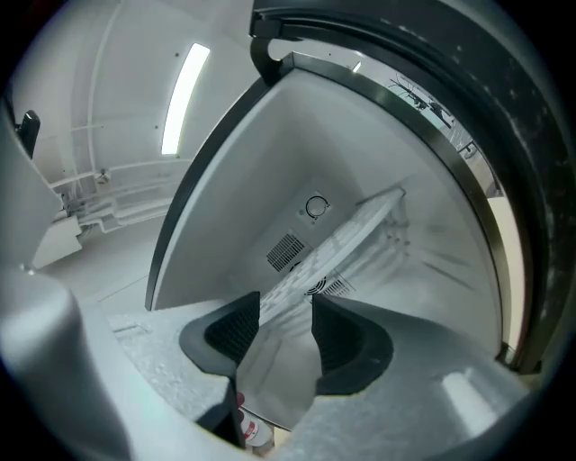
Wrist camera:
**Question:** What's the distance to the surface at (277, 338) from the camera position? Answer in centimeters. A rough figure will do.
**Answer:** 31 centimeters

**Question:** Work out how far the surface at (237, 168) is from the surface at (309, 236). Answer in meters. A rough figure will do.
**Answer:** 0.21 meters

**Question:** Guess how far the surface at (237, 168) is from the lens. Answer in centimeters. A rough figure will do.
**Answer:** 11 centimeters

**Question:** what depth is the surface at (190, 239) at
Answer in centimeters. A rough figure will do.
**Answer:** 12 centimeters

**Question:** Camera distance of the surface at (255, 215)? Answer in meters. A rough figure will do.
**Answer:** 0.21 meters

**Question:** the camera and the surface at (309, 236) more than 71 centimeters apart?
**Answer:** No

